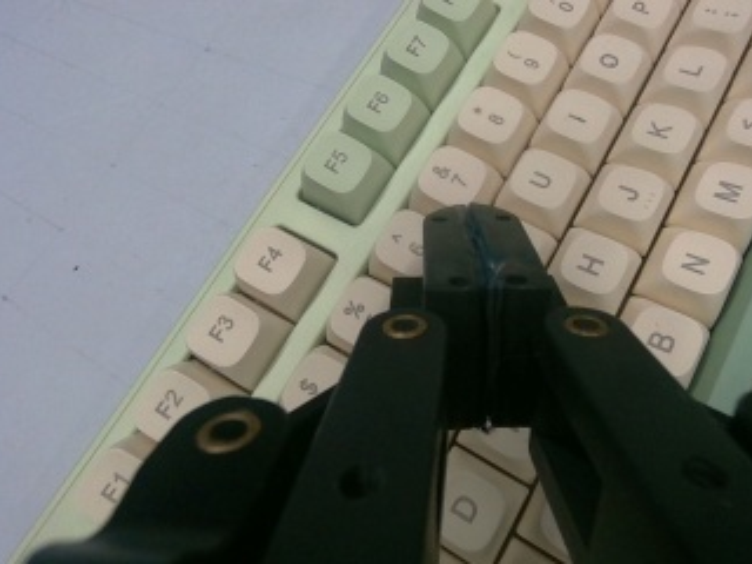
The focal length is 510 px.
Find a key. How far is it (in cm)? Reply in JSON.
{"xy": [236, 334], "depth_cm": 11.3}
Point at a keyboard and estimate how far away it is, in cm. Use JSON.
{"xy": [696, 135], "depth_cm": 11.9}
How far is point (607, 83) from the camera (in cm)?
12.5
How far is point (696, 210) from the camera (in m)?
0.111
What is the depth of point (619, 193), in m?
0.115
